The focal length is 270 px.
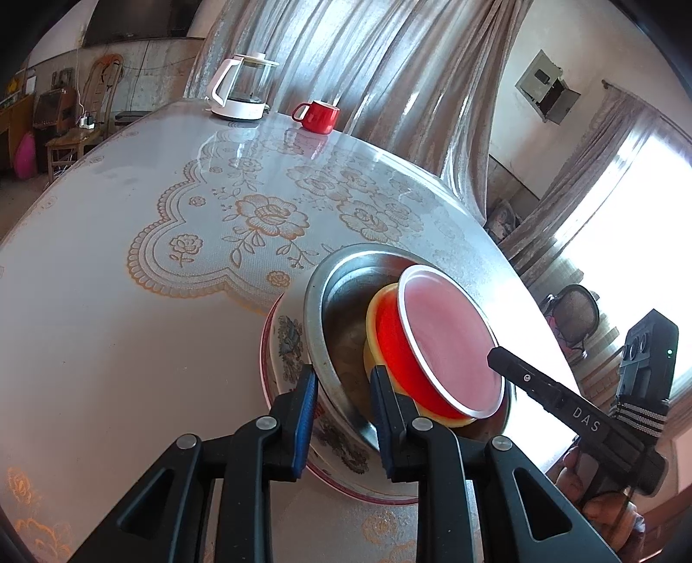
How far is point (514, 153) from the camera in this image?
6.272 feet

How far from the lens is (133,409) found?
11.5 cm

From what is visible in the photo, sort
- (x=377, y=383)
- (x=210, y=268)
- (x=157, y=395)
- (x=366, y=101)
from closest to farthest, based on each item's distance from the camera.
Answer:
1. (x=377, y=383)
2. (x=157, y=395)
3. (x=210, y=268)
4. (x=366, y=101)

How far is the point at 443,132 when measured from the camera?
1461mm

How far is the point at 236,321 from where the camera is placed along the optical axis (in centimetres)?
19.0

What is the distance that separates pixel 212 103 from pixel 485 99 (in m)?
1.875

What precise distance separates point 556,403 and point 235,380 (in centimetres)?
20.3

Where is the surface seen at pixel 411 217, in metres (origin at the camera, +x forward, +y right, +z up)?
(0.477, 0.129, 0.162)

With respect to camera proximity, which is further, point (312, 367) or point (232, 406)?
point (232, 406)

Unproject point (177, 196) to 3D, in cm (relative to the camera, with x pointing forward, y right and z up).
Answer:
(24.5, -19.2, 12.2)

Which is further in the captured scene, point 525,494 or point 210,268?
point 210,268

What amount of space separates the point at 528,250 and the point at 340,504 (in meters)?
2.605

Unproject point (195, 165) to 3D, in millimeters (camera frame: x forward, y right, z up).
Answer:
(298, -211, 195)

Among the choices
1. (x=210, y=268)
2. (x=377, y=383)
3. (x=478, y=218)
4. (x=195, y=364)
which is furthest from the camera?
(x=478, y=218)

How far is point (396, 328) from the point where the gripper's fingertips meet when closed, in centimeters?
3.7

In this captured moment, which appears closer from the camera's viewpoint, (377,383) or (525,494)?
(525,494)

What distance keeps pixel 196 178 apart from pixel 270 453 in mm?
341

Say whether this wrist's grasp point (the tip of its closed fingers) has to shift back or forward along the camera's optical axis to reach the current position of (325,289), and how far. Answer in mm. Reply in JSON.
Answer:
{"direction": "forward", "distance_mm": 19}

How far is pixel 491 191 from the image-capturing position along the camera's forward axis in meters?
2.258

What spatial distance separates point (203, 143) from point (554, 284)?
2628mm

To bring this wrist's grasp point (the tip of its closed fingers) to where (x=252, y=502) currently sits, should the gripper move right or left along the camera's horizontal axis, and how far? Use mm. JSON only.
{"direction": "left", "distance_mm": 21}

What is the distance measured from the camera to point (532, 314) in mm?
486

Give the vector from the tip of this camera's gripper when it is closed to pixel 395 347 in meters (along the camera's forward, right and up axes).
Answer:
(0.008, 0.027, 0.011)

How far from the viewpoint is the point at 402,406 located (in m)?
0.091

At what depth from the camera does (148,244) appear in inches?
7.49

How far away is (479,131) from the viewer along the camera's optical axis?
1.484 metres

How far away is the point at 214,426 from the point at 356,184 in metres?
0.460
